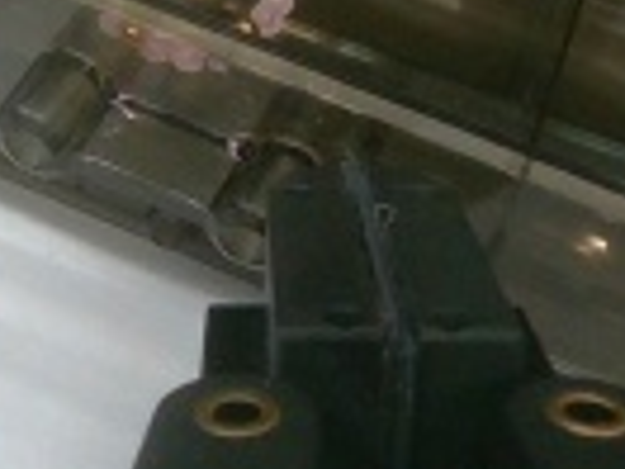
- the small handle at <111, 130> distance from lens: 13 cm
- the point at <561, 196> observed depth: 10 cm
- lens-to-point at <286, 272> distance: 9 cm
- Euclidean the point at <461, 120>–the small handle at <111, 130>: 5 cm
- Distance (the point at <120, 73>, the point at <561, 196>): 5 cm
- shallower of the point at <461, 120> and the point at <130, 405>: The point at <461, 120>
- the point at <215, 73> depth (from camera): 11 cm
